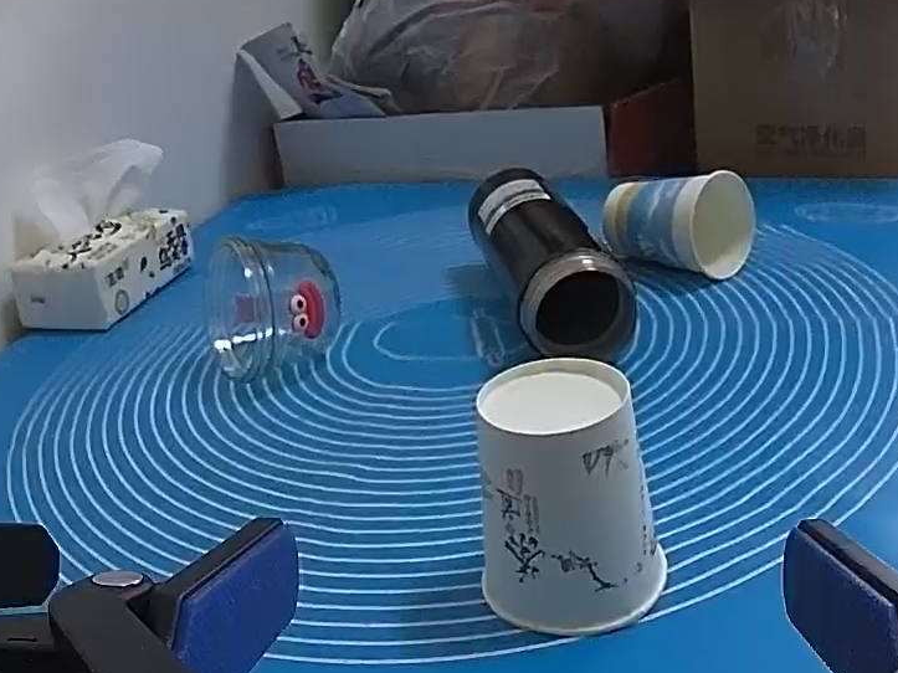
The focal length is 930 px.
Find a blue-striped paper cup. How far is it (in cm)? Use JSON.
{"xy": [680, 220], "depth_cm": 58.3}
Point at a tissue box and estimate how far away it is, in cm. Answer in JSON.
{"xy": [101, 262], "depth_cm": 60.2}
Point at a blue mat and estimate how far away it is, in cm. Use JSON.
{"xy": [434, 442], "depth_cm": 44.6}
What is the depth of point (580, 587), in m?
0.31
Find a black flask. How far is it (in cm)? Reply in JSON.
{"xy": [549, 262], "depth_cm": 48.2}
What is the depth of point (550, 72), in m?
0.88
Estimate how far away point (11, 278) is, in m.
0.61
